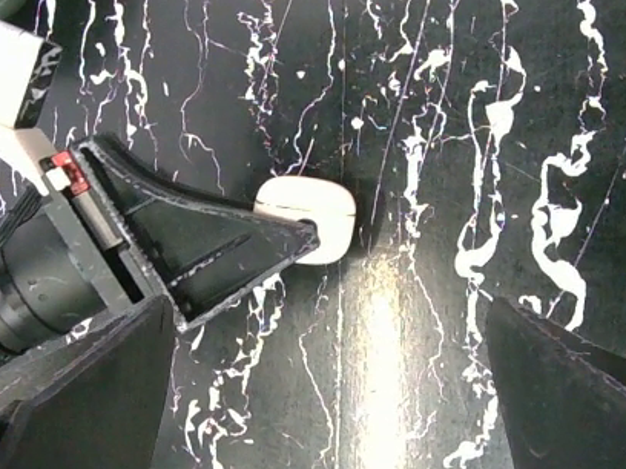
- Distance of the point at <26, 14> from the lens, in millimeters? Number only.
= 469
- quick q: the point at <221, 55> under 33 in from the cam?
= Yep
